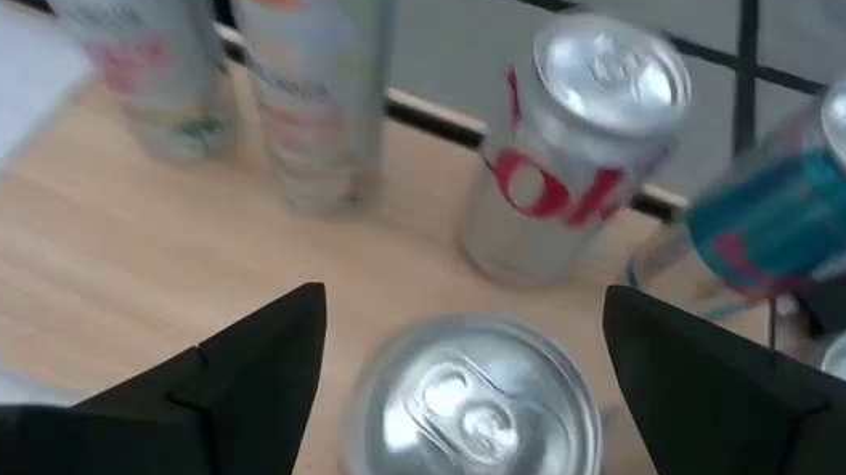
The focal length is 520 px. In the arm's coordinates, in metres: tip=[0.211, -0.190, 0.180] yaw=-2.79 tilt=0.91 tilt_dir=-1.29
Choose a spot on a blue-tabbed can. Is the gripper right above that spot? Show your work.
Blue-tabbed can: pixel (819, 198)
Going straight down, the gripper lands at: (413, 426)
Gap right in the picture ~ 0.120 m
Gap up in the picture ~ 0.050 m
Picture right, in the arm's axes = (cos(yaw), sin(yaw)) = (cos(-2.79), sin(-2.79)) = (-0.939, -0.344)
Picture up, in the arm's axes = (-sin(yaw), cos(yaw)) = (0.344, -0.939)
Move = gap right * picture right + gap up * picture up = 0.120 * (-0.939, -0.344) + 0.050 * (0.344, -0.939) = (-0.095, -0.088) m
New position = tip + move = (0.211, -0.190) + (-0.095, -0.088) = (0.116, -0.278) m
Distance to move = sqrt((-0.095)**2 + (-0.088)**2) = 0.129 m
Lined up (within 0.02 m)? 0.129 >= 0.02, so no
